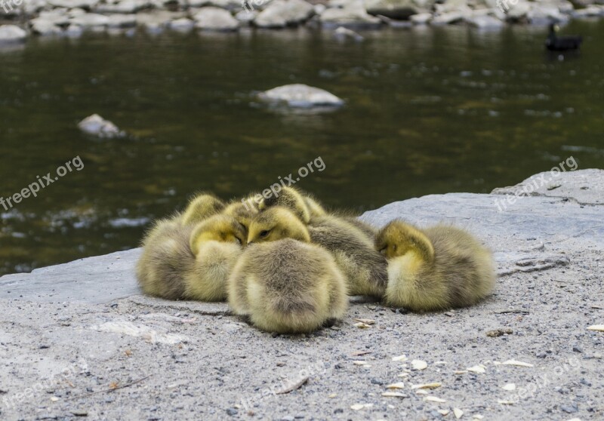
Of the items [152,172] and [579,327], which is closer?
[579,327]

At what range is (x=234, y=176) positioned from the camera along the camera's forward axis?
13547mm

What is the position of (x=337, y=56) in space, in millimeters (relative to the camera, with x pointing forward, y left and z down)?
(23047, -993, -4346)

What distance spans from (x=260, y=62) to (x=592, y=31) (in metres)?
13.8

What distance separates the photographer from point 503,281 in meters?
5.71

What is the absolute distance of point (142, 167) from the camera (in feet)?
45.5

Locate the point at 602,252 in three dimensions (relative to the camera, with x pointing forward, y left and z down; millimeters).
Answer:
(6168, -2278, 317)

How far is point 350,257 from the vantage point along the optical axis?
205 inches

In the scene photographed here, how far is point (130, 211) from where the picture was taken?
12172 mm

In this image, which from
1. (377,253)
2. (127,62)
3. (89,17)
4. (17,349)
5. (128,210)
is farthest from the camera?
(89,17)

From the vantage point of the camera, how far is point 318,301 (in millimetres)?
4656

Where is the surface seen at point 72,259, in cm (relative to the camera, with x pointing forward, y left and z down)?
(1077, 304, 64)

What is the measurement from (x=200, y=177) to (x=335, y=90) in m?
6.59

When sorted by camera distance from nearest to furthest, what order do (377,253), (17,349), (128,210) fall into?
(17,349), (377,253), (128,210)

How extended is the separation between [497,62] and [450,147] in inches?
320

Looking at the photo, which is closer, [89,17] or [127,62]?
[127,62]

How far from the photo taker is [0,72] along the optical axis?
1969 centimetres

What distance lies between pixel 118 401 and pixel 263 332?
109 centimetres

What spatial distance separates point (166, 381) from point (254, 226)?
1289 millimetres

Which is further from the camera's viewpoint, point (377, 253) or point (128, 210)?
point (128, 210)

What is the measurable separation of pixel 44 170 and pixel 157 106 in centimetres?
440

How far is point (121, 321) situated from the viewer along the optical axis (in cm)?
484

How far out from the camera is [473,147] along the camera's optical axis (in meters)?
15.4
